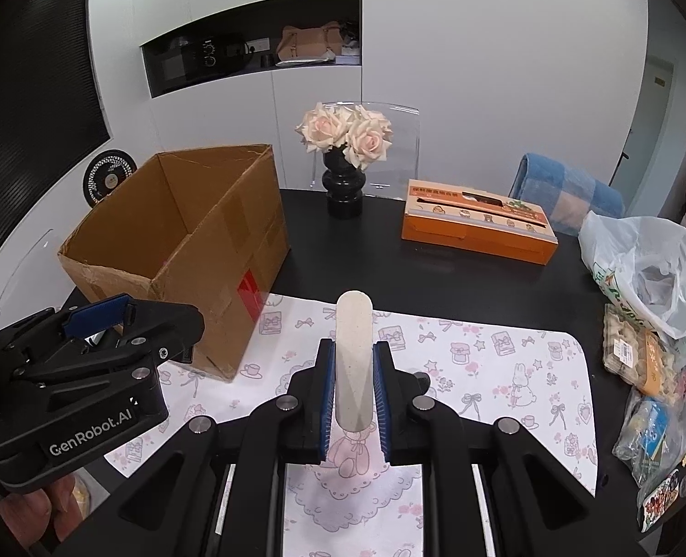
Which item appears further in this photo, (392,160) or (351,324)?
(392,160)

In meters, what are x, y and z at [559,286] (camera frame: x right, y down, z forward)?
(0.457, 0.018, 0.472)

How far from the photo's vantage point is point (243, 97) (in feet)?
3.793

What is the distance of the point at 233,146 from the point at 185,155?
118mm

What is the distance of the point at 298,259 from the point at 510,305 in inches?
16.13

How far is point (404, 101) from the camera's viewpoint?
1.069m

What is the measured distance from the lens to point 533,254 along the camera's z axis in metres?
0.502

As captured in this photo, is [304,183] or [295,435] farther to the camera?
[304,183]

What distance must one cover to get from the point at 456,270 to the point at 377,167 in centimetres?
92.0

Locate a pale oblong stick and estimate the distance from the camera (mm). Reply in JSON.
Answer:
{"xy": [353, 358], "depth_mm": 122}

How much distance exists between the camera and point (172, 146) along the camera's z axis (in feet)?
4.598

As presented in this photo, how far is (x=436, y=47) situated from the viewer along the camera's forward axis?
84.4 cm

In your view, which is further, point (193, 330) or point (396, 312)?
point (396, 312)

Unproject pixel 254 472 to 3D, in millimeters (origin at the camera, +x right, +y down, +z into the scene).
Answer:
(-19, 41, 48)

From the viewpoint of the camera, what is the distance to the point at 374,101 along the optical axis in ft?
3.590

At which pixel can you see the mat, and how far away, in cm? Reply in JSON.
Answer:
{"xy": [487, 376], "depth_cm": 36.7}

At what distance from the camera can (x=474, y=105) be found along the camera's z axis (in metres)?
1.000

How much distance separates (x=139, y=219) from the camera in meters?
0.432

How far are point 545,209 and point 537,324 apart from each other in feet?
1.614
